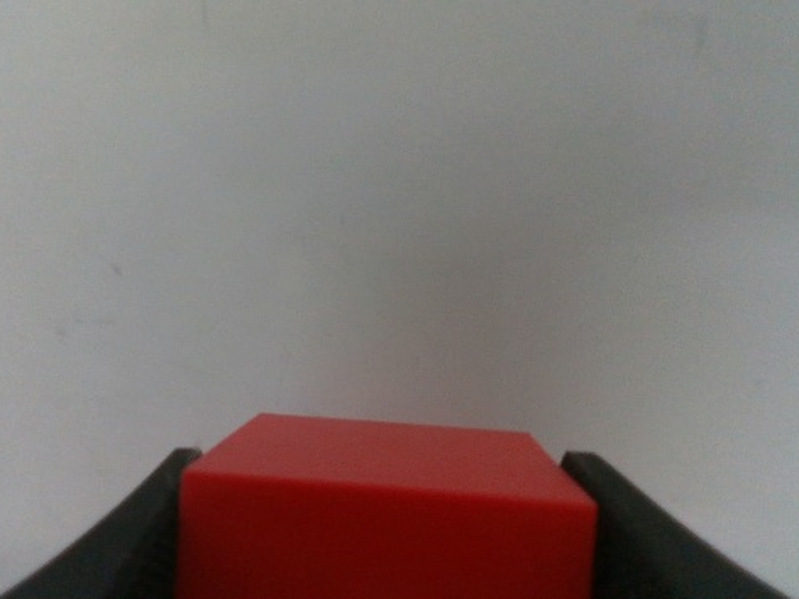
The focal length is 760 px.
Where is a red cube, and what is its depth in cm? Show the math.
Position in the image: (347, 513)
Endpoints: (180, 511), (595, 511)
Size in pixels = 595 - 180 = 415 px
Physical size: about 5.2 cm
Distance = focal length * physical size / size in pixels = 760 * 5.2 / 415 = 9.5 cm
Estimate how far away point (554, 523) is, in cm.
9.4
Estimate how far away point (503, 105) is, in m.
0.175
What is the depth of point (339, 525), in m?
0.093
